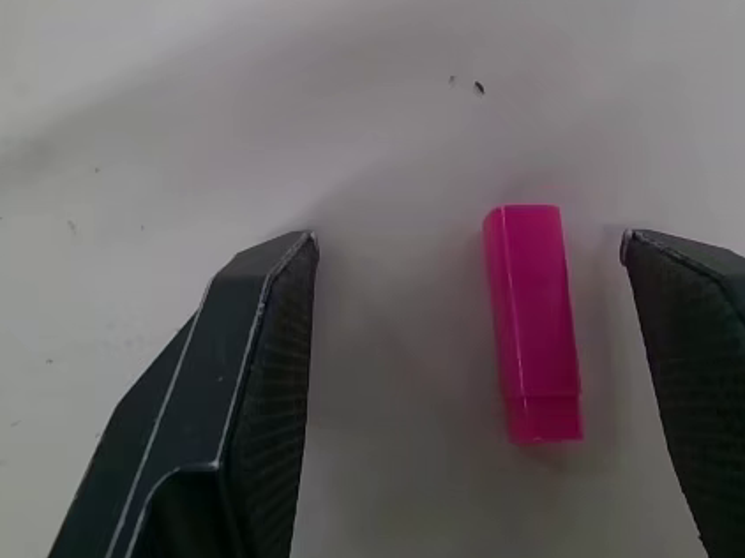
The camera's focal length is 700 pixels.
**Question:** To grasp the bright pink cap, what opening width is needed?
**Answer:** 1.1 cm

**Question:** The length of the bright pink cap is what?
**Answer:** 3.4 cm

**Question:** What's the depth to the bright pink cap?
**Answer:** 9.7 cm

